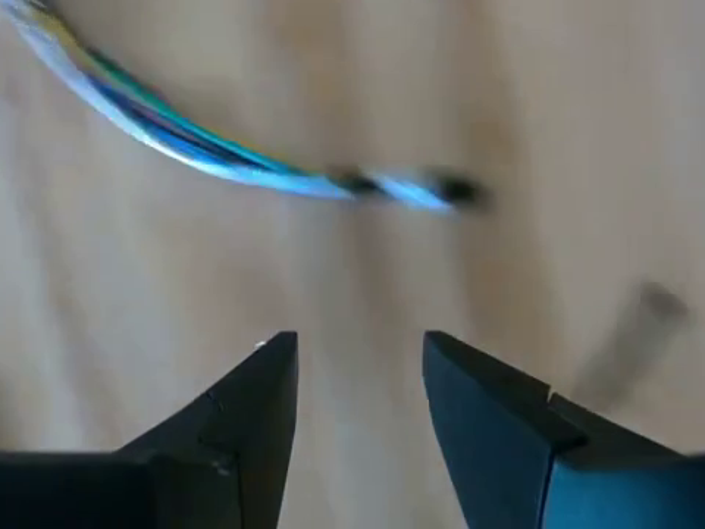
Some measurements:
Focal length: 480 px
<question>How far from the camera would you say pixel (85, 344) is? Answer in millimeters. Roughly is fine.</question>
<answer>167</answer>
<question>Camera-to-pixel (507, 27) range? Answer in millimeters. Roughly is fine.</question>
<answer>164</answer>
<question>Taking depth into account, what's the distance between pixel (407, 456) and pixel (507, 27)? Answer in millimeters. Roughly is fine.</question>
<answer>151</answer>
<question>Is the separation between pixel (407, 456) and the camera under 110 mm? Reply YES or NO.</question>
<answer>NO</answer>
<question>the depth at pixel (82, 181)? Answer in millimeters. Roughly is fine.</question>
<answer>164</answer>
<question>Find the depth of pixel (519, 202). Answer in millimeters. Roughly is fine.</question>
<answer>167</answer>
<question>What's the z-distance of pixel (184, 33) from the camera? Answer in millimeters. Roughly is fine.</question>
<answer>162</answer>
